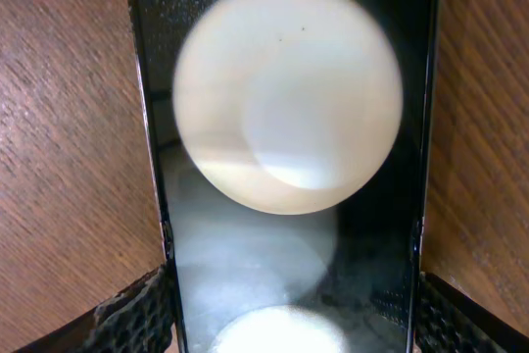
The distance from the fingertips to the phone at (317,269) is 1 centimetre.
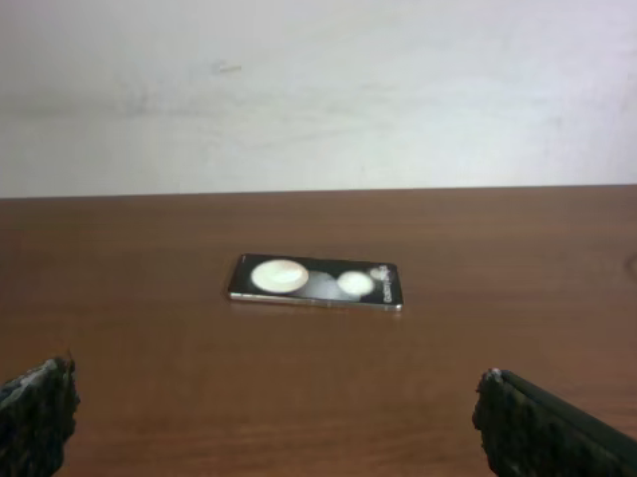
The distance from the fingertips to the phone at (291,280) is 35 centimetres.
